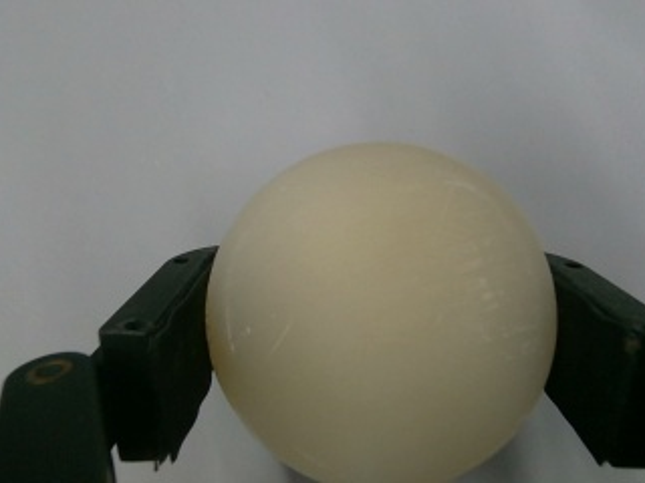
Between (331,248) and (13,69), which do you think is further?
(13,69)

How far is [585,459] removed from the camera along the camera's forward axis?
0.346ft

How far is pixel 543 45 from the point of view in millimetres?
128

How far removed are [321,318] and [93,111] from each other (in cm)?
10.8

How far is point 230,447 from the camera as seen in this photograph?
11.1cm

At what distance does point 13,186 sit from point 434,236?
125 millimetres

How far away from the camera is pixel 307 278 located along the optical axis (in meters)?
0.07

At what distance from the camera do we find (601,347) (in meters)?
0.07

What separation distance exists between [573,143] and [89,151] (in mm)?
139

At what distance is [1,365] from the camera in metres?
0.12

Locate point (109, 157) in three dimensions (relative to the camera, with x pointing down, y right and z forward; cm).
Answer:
(-2.5, -6.2, 12.8)

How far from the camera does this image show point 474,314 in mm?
63

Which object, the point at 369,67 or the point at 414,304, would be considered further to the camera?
the point at 369,67

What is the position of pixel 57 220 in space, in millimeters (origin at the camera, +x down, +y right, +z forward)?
(-6, -76, 125)

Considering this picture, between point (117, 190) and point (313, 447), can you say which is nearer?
point (313, 447)

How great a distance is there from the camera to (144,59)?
0.13 meters

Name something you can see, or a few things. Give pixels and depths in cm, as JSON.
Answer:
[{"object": "cream soap bar", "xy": [381, 312], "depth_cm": 6.3}]
